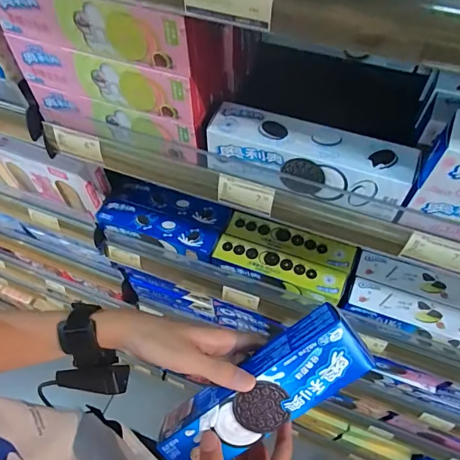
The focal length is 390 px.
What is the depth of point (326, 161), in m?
0.39
